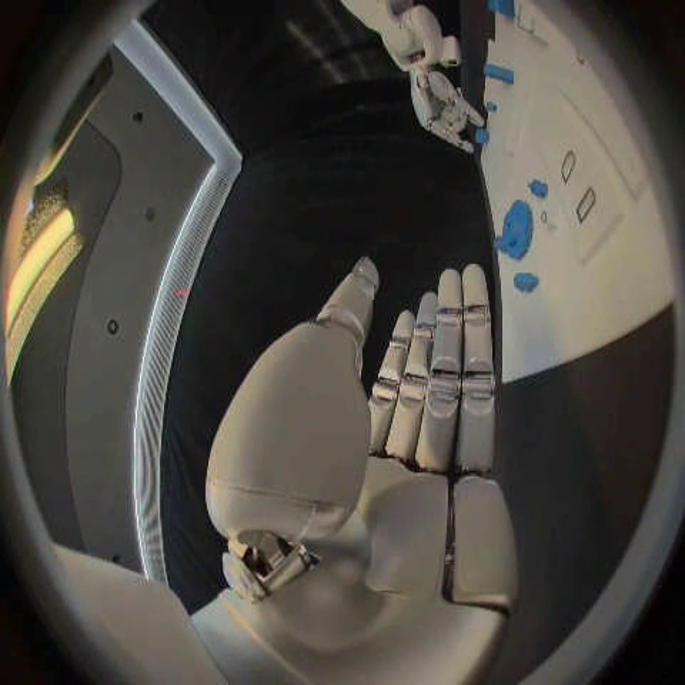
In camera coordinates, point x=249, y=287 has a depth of 86.5 cm.
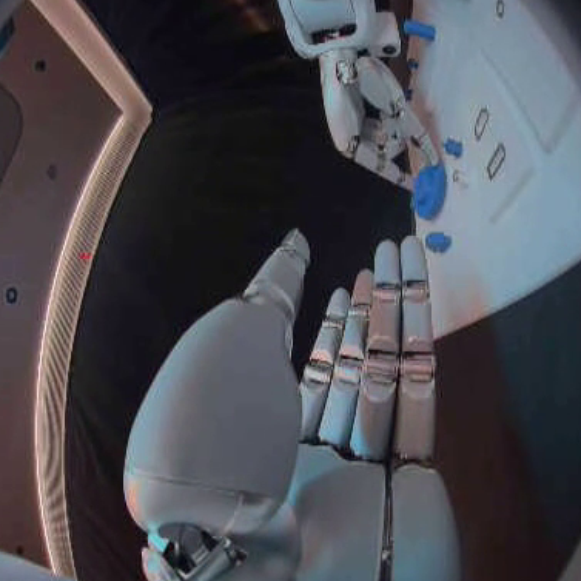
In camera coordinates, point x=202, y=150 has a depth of 94.9 cm.
